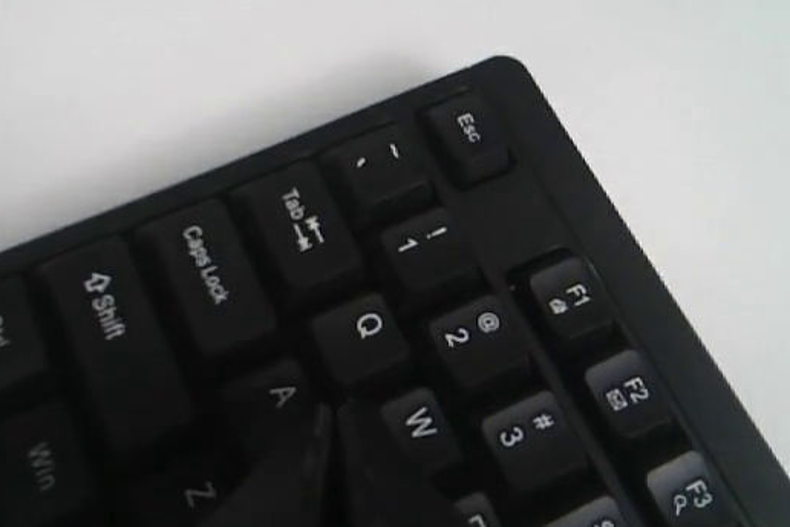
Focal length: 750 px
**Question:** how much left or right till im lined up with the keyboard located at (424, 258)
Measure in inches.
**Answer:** right: 0.7

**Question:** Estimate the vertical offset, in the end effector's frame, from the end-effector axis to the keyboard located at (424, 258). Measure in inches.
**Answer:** up: 1.2

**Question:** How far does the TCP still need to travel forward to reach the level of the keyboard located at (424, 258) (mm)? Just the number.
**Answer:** 29

